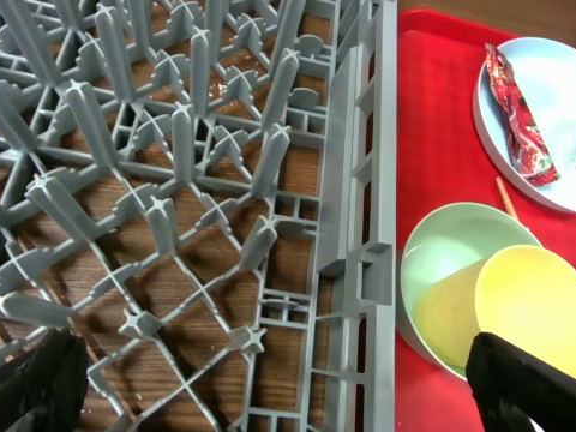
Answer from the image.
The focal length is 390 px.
To fix the centring error on the yellow-green cup, should the camera be rotated left or right?
=> right
If the gripper swept sideways toward the yellow-green cup, which of its sides, left or right, would the gripper reach first, as seen from the camera?
=> left
A puck slides from the green bowl at 467,229 horizontally toward the right border of the image. Will it go over the image's central vertical line?
=> no
